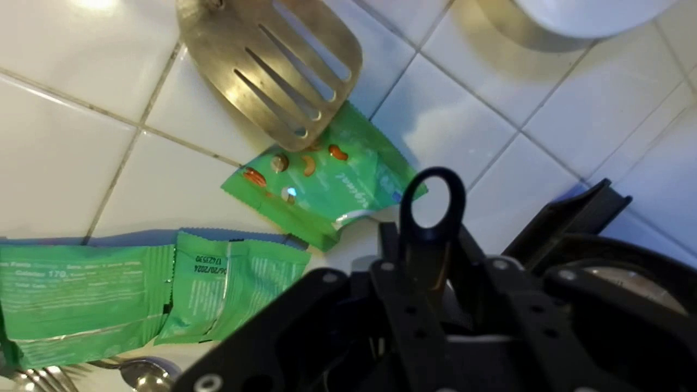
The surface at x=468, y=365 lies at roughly 3 inches from the camera.
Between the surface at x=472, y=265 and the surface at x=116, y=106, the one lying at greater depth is the surface at x=116, y=106.
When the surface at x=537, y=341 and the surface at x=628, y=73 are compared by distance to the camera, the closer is the surface at x=537, y=341.
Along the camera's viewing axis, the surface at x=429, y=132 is 11 inches out.
